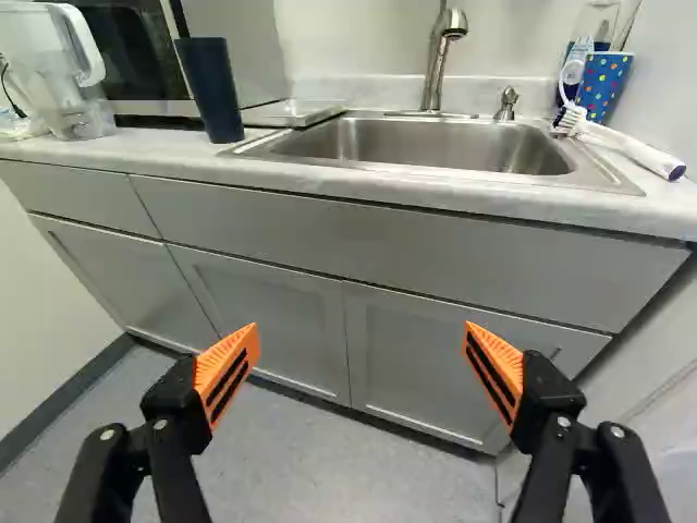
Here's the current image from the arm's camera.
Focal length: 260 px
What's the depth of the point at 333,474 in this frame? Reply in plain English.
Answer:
775 mm or so.
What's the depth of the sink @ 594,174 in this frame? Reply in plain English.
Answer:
346 mm or so.
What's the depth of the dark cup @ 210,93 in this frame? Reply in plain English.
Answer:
475 mm or so.
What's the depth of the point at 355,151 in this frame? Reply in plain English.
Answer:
801 mm or so.
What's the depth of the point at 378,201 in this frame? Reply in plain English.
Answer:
377 mm or so.
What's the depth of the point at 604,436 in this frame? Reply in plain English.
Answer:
98 mm or so.
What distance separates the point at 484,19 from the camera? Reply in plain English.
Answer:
I'd say 659 mm.
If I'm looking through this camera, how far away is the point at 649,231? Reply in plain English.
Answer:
It's roughly 291 mm from the lens.
